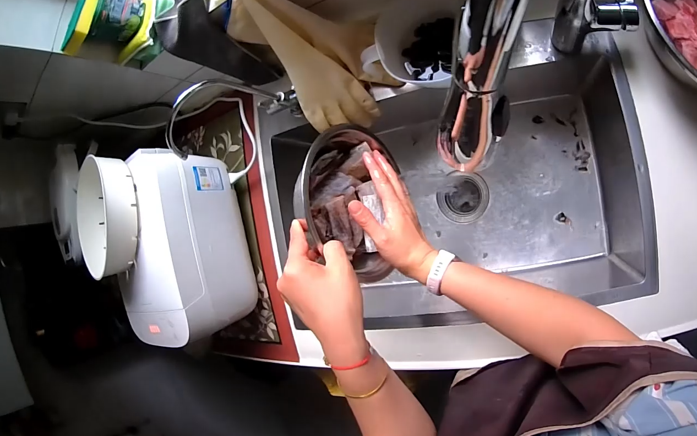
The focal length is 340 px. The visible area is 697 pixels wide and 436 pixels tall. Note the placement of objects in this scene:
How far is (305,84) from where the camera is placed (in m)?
0.483

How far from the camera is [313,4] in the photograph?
0.434 meters

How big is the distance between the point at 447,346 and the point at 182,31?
2.159 feet

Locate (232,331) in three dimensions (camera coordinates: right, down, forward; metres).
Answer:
(-0.274, 0.257, 0.723)

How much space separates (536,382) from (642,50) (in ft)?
1.642

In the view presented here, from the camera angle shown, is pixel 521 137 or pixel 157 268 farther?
pixel 521 137

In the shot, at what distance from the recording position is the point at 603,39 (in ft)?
1.334

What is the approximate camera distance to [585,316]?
246 millimetres

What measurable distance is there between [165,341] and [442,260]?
489 millimetres

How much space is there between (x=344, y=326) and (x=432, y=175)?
49.2cm

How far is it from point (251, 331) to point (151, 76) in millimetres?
559

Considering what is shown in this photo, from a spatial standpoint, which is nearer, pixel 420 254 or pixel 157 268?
pixel 420 254

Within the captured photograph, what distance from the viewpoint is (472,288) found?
13.30 inches

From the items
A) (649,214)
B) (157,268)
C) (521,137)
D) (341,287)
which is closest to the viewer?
(341,287)

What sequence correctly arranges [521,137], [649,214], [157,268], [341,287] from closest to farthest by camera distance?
[341,287]
[649,214]
[157,268]
[521,137]

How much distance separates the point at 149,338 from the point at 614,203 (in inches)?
37.18

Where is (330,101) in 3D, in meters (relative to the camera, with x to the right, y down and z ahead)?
(-0.032, -0.181, 0.508)

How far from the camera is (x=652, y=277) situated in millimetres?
349

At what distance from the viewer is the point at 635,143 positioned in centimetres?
34.9

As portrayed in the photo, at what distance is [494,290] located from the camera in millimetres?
318

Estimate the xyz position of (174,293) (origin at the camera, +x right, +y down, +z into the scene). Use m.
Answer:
(-0.275, 0.117, 0.473)

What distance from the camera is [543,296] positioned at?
286 millimetres

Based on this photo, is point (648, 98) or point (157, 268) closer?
point (648, 98)
